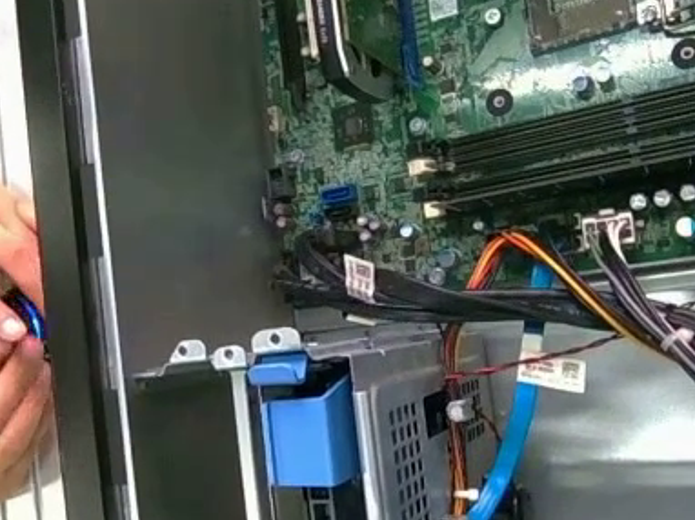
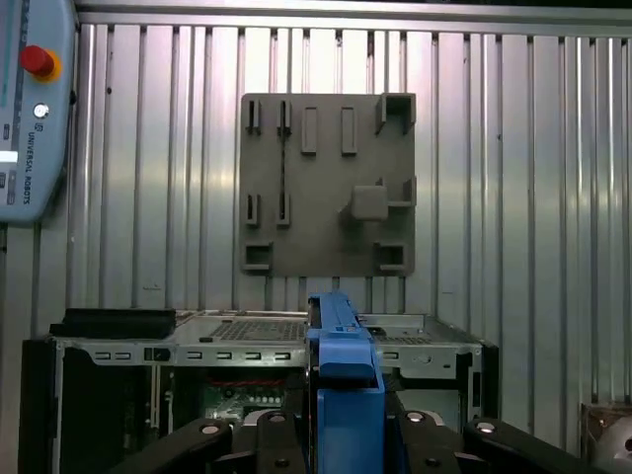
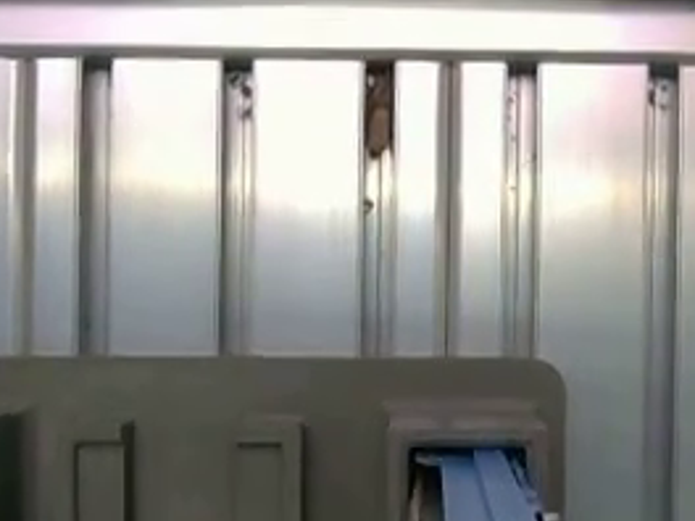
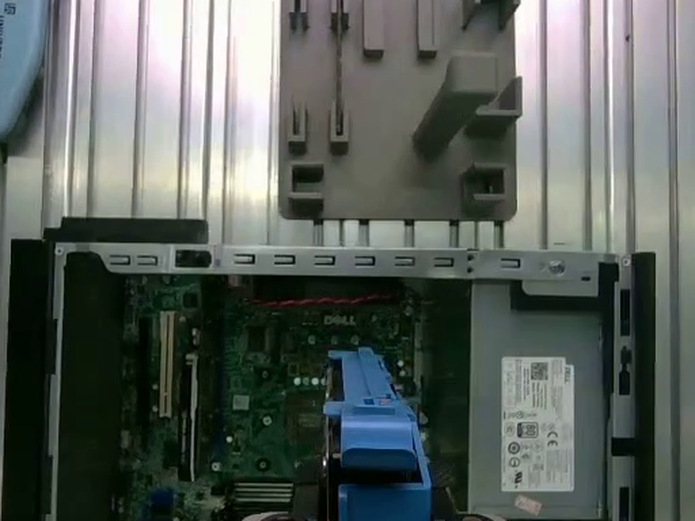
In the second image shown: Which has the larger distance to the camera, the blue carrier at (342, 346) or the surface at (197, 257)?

The surface at (197, 257)

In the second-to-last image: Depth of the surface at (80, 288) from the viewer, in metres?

0.302 meters

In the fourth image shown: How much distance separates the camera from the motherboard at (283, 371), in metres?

0.445 meters

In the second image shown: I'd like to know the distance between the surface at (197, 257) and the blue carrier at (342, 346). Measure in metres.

0.367 meters

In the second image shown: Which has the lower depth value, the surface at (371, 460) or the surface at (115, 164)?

The surface at (371, 460)

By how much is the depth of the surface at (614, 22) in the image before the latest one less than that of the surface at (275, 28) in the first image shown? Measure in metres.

0.095 meters

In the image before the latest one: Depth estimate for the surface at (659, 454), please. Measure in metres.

0.289 meters

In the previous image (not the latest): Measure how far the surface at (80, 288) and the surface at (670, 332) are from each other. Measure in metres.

0.168 meters

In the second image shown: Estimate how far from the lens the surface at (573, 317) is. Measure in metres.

0.476 meters

